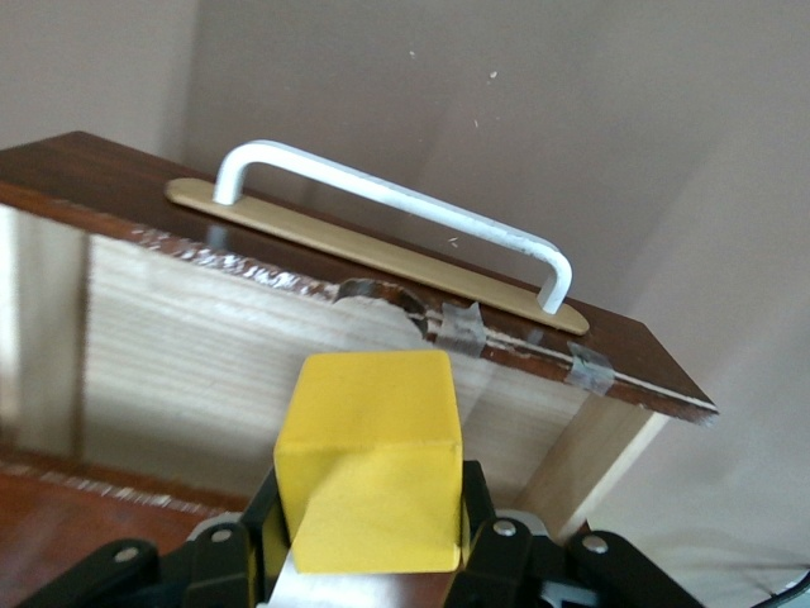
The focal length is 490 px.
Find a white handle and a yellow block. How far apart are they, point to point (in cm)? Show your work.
White handle: at (271, 152), depth ≈ 20.0 cm
Yellow block: at (370, 440), depth ≈ 12.8 cm
Offset in the image plane ≈ 10.8 cm
Depth offset = 20.0 - 12.8 = 7.2 cm
Distance = sqrt(offset in the image plane^2 + depth offset^2) = sqrt(10.8^2 + 7.2^2) = 13.0 cm
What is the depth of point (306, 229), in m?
0.222
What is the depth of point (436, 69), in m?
0.320
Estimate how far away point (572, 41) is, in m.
0.311
